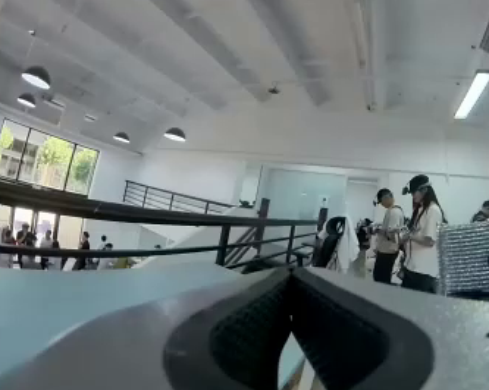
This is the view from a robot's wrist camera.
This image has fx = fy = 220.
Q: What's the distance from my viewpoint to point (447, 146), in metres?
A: 3.07 metres, roughly.
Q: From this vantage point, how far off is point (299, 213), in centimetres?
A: 576 centimetres or so.
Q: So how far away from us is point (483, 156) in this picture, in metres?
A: The camera is 2.64 metres from point (483, 156).
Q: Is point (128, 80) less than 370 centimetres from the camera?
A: No.
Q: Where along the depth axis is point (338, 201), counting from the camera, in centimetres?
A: Around 522 centimetres.
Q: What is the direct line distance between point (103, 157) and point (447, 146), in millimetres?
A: Around 9586 millimetres, point to point.
